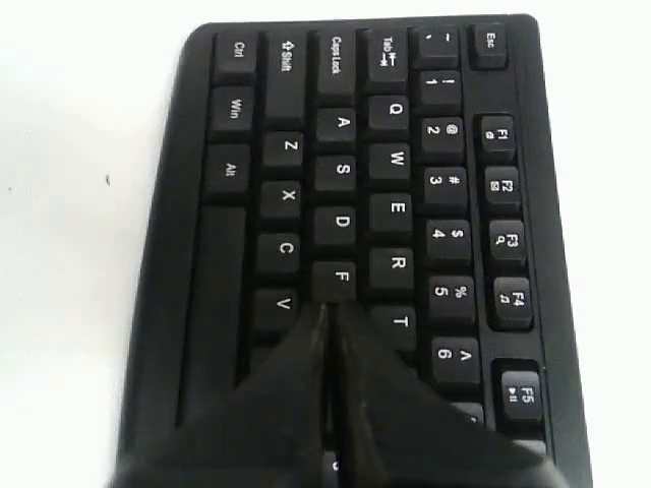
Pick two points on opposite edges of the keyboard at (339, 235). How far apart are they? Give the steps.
Actual size ≈ 14.2 cm
Edges: (150, 222), (563, 252)
Size in the image = √((563 - 150)² + (252 - 222)²) = 414 px
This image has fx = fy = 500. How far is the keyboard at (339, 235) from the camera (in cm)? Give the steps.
Depth = focal length · actual size / size in the image = 500 · 14.2 / 414 = 17.1 cm
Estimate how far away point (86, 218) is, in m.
0.196
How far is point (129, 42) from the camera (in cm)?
21.7
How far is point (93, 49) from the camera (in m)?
0.217
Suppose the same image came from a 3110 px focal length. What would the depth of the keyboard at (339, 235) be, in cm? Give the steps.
Depth = focal length · actual size / size in the image = 3110 · 14.2 / 414 = 106.7 cm
